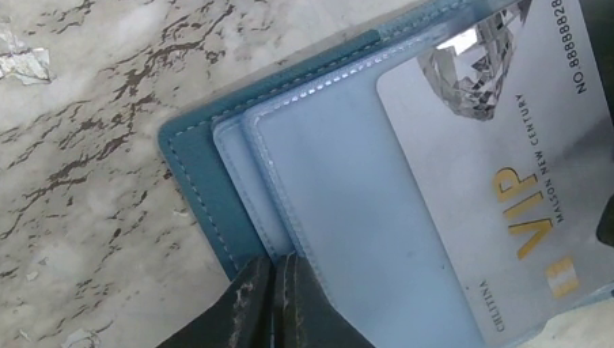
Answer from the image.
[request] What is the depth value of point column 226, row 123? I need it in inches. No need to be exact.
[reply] 6 inches
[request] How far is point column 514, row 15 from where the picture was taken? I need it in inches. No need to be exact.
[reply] 6 inches
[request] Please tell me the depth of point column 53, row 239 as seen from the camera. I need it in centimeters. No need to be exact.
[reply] 14 centimeters
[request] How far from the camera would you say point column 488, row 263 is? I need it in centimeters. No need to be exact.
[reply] 16 centimeters
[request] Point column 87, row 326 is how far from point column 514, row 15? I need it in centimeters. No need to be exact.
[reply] 13 centimeters
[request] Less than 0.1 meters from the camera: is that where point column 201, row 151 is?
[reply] No
